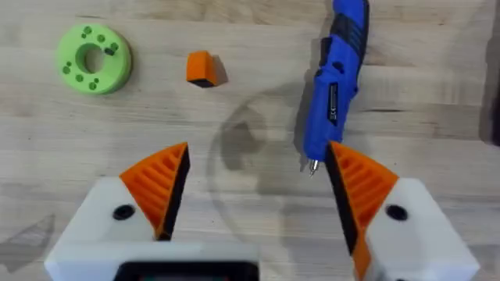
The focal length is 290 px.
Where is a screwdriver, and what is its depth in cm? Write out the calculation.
Position in the image: (334, 78)
Edges: (313, 80), (357, 88)
Apparent span = √((357 - 313)² + (88 - 80)²) = 45 px
Actual span ≈ 5.4 cm
Distance from the camera = focal length · actual span / apparent span = 290 · 5.4 / 45 = 34.8 cm
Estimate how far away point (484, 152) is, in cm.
38.2
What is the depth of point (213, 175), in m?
0.389
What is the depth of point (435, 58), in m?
0.374
